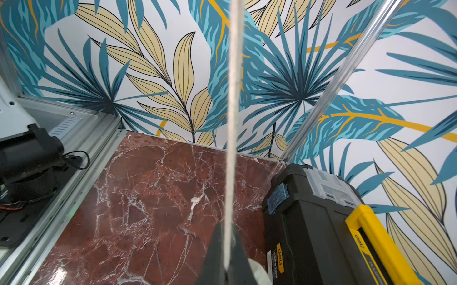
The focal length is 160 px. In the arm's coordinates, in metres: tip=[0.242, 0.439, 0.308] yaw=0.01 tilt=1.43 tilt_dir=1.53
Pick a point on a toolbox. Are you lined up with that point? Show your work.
Toolbox: pixel (329, 242)
Spot straight below the gripper: (225, 231)
Error right in the picture ≈ 0.227 m
Error up in the picture ≈ 0.080 m (measured parallel to the ground, though from here the point appears below the landing spot)
Picture right, in the arm's axes = (cos(yaw), sin(yaw)) = (cos(0.01), sin(0.01)) = (1.000, 0.010)
Picture up, in the arm's axes = (-sin(yaw), cos(yaw)) = (-0.010, 1.000)
Move = error right × picture right + error up × picture up = 0.227 × (1.000, 0.010) + 0.080 × (-0.010, 1.000) = (0.226, 0.082) m
New position = tip + move = (0.242, 0.439) + (0.226, 0.082) = (0.468, 0.521) m
Distance to move = √(0.226² + 0.082²) = 0.240 m
Lined up (within 0.02 m)? 0.240 ≥ 0.02, so no
